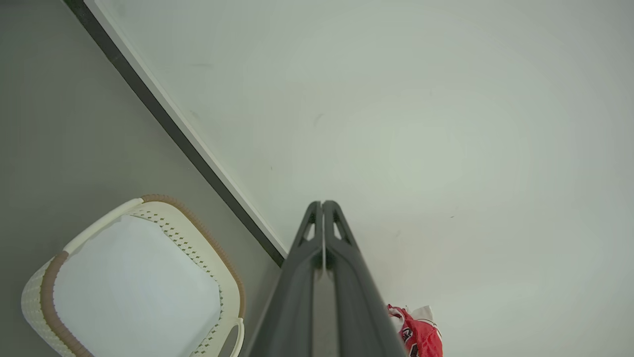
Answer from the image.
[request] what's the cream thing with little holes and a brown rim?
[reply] it's a basket.
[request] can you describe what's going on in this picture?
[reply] a dark gripper points into a plain room with a pale wall and a grey floor, all seen at a tilt. a cream basket with brown trim sits on the left with something flat and white in it. a bit of red and white fabric shows near the bottom right.
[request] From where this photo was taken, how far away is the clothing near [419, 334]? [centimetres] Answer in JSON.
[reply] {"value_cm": 54.5}
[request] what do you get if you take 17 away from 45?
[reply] it's 28
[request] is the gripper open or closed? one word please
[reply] closed
